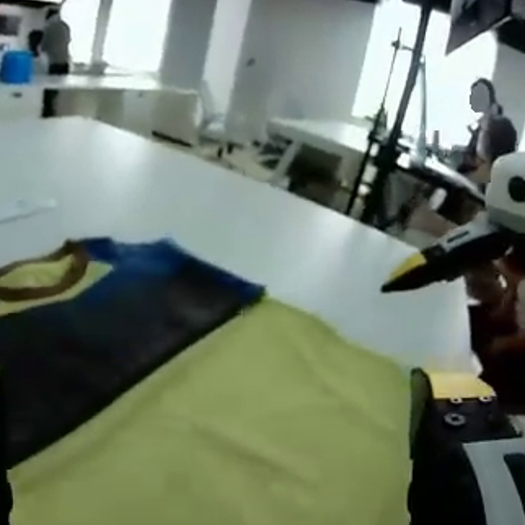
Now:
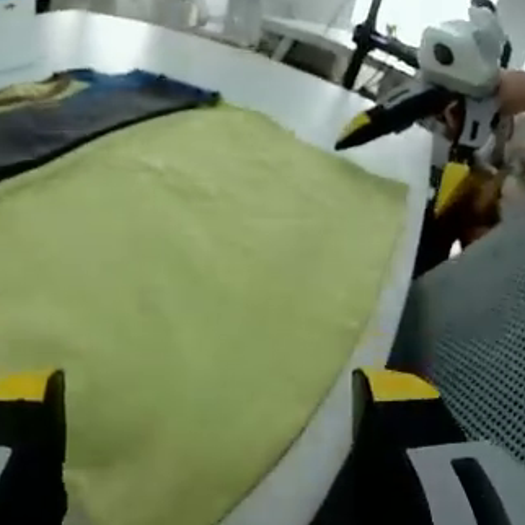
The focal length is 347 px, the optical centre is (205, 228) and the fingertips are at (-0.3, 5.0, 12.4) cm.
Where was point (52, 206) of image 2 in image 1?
[92, 507]
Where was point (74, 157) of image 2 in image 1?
[106, 419]
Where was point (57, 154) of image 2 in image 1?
[86, 416]
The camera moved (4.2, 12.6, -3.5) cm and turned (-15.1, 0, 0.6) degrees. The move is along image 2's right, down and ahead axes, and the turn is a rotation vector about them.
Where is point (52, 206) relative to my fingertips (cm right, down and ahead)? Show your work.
In image 1: (92, 507)
Lens distortion: too large to triangulate
Depth by eye ≈ 20.9 cm
Right of the camera ≈ -9.9 cm
Down from the camera ≈ -1.4 cm
From the fingertips = (right, down, depth) - fingertips = (-9.9, -1.4, 20.9) - (-0.3, 5.0, 12.4) = (-9.6, -6.4, 8.5) cm
Between the fingers? no
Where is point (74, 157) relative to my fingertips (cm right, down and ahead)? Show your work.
In image 1: (106, 419)
Lens distortion: too large to triangulate
Depth by eye ≈ 25.6 cm
Right of the camera ≈ -10.4 cm
Down from the camera ≈ -5.6 cm
From the fingertips = (right, down, depth) - fingertips = (-10.4, -5.6, 25.6) - (-0.3, 5.0, 12.4) = (-10.1, -10.6, 13.2) cm
Between the fingers? no
